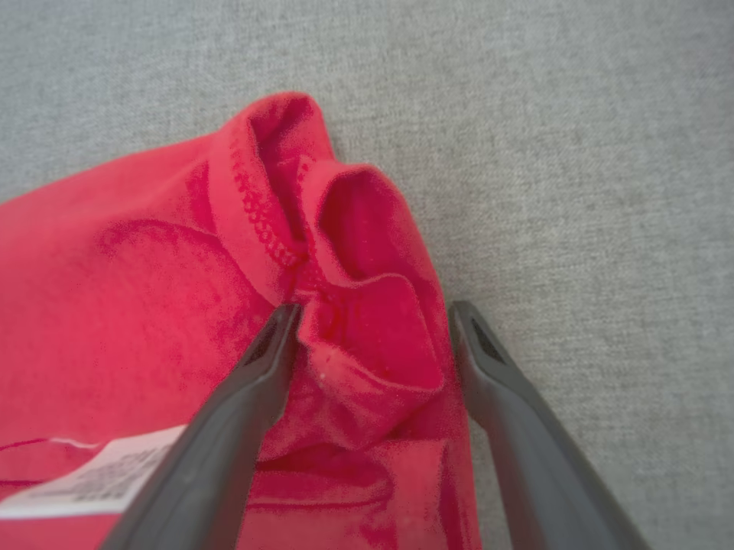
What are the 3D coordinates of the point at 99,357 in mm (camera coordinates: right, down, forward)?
(-81, 25, 114)

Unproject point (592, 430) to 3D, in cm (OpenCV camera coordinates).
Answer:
(5.4, 3.7, 8.3)

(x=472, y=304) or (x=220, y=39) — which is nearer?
(x=472, y=304)

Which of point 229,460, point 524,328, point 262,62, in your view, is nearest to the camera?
point 229,460

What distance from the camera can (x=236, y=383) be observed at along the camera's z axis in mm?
81

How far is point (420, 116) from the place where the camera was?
10.8 centimetres

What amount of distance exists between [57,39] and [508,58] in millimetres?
171

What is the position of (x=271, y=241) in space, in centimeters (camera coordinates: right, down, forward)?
(-2.5, -0.8, 9.8)

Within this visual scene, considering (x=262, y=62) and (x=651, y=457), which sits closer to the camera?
(x=651, y=457)

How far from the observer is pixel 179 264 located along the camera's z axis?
0.11m

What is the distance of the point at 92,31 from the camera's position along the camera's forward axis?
149 millimetres

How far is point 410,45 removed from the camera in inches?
4.47

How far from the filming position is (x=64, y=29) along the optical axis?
0.505 ft

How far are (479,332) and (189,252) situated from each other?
0.08m

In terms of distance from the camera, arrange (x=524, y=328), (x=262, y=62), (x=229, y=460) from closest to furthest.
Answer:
(x=229, y=460) < (x=524, y=328) < (x=262, y=62)

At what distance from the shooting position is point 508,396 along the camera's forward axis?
0.07 metres

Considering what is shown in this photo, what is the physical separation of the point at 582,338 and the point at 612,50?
0.08 metres

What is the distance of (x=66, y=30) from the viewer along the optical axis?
0.503 ft

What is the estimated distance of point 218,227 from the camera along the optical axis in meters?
0.10

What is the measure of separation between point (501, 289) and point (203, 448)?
0.245 feet

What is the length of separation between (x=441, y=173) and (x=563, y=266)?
40 millimetres

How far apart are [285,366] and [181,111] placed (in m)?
0.09
